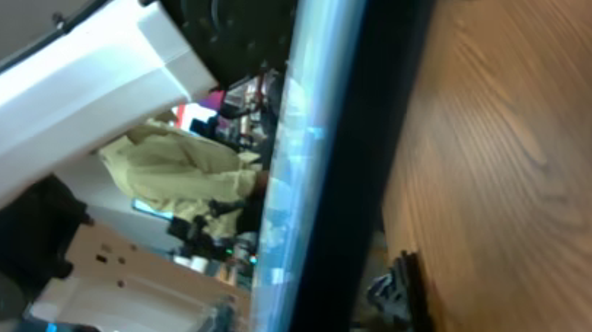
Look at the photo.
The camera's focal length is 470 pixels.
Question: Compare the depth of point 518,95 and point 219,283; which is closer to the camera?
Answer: Point 219,283.

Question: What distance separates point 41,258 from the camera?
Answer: About 30.6 cm.

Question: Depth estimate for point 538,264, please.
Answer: About 37.2 cm.

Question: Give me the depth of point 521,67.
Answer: About 46.7 cm.

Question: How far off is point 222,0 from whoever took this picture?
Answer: About 20.0 cm.

